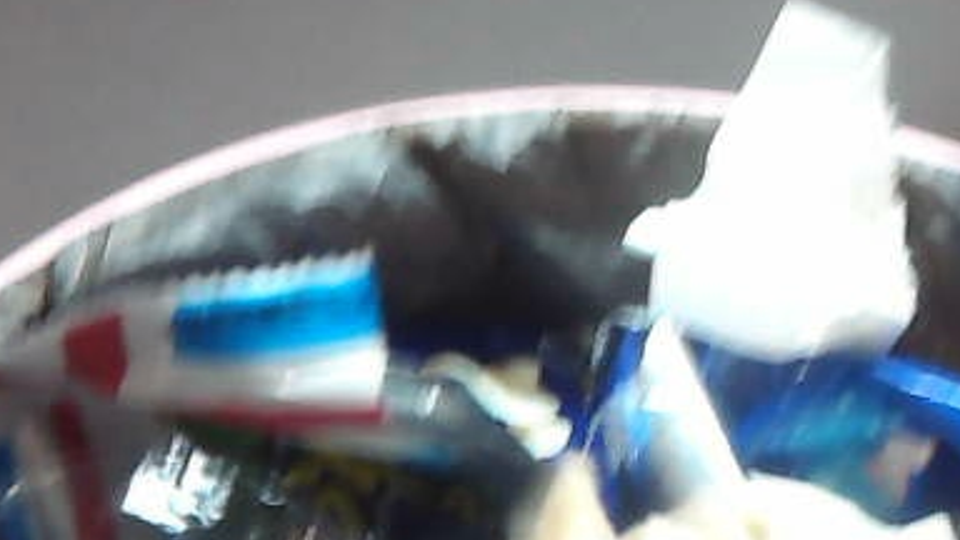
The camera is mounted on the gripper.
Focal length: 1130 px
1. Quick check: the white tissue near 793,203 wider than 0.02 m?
yes
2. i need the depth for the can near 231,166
0.230 m
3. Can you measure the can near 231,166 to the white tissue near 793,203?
0.115 m
